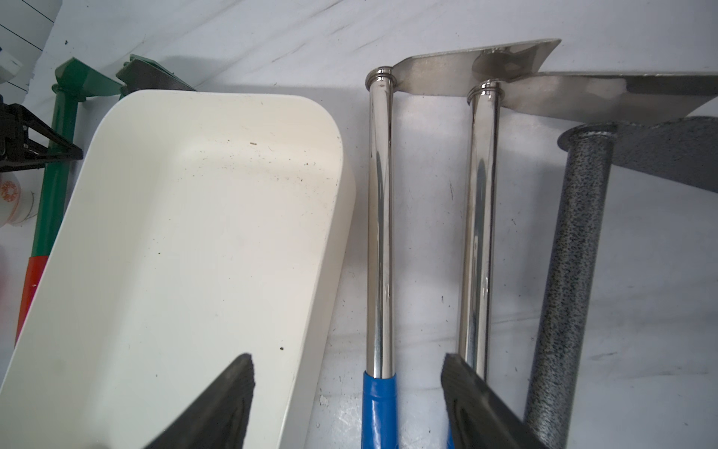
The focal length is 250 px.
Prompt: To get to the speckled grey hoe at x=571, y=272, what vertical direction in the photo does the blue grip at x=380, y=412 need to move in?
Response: Up.

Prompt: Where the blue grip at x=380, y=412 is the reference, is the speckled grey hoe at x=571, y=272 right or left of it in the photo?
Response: Right.

